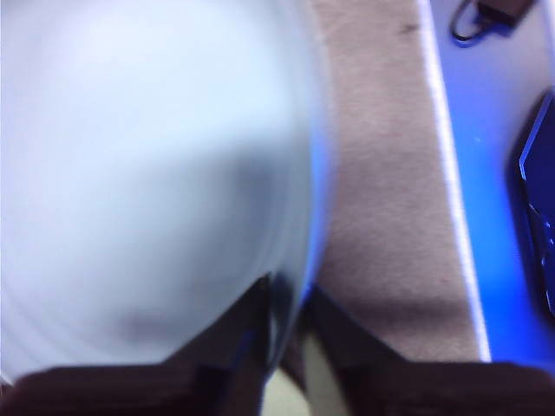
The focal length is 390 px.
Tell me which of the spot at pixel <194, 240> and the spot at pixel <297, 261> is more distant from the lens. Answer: spot at pixel <194, 240>
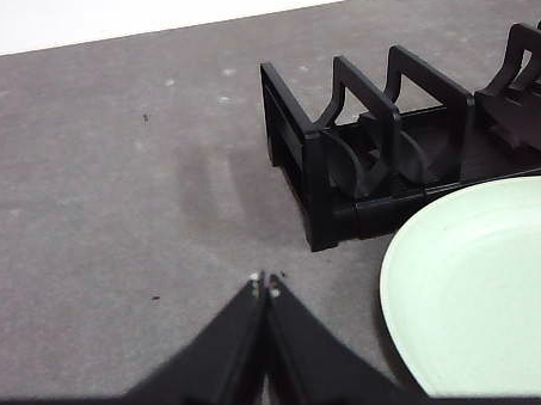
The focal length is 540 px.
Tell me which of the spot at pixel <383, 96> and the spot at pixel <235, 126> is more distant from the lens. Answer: spot at pixel <235, 126>
